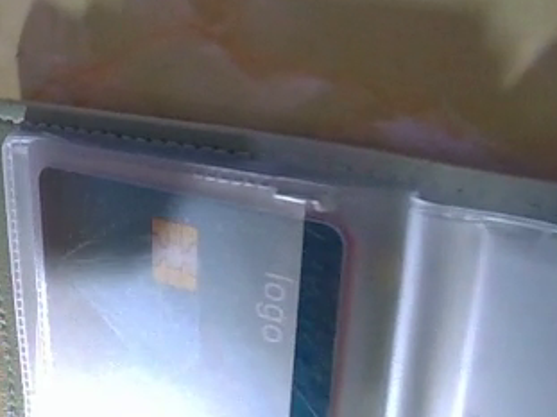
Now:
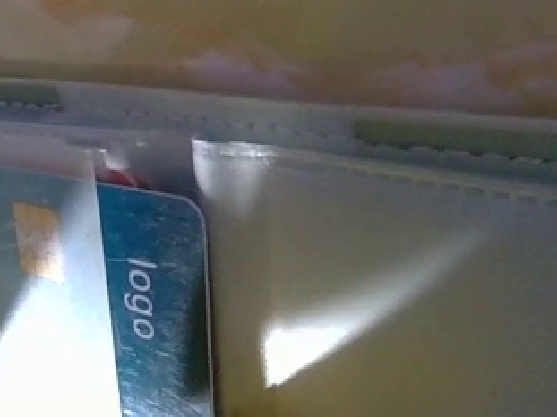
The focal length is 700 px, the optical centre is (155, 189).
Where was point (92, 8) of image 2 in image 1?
[286, 67]
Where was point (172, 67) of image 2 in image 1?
[363, 126]
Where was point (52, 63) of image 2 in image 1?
[234, 110]
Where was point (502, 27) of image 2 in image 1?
out of view
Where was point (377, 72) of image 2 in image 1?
out of view
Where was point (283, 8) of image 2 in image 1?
[486, 88]
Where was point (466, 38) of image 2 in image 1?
out of view
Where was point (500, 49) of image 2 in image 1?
out of view
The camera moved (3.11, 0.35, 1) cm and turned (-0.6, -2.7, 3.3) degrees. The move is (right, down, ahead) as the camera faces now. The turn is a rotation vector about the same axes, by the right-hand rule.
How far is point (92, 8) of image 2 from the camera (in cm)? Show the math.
Same point in image 1: (286, 67)
Lens distortion: small
Corrected for the turn = (286, 67) rotated by (0.6, 2.7, -3.3) degrees = (313, 50)
Disparity in x = 313 - 92 = 221 px
Pixels from centre = 313 - 155 = 158 px
Depth = (focal length × move right - pixels from centre × move ahead) / disparity = (700 × 3.11 - 158 × 1) / 221 = (2177 - 158) / 221 = 2019 / 221 = 9.1 cm
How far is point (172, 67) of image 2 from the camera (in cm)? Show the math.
Same point in image 1: (363, 126)
Lens distortion: small
Corrected for the turn = (363, 126) rotated by (0.6, 2.7, -3.3) degrees = (395, 105)
Disparity in x = 395 - 172 = 223 px
Pixels from centre = 395 - 155 = 240 px
Depth = (focal length × move right - pixels from centre × move ahead) / disparity = (700 × 3.11 - 240 × 1) / 223 = (2177 - 240) / 223 = 1937 / 223 = 8.7 cm
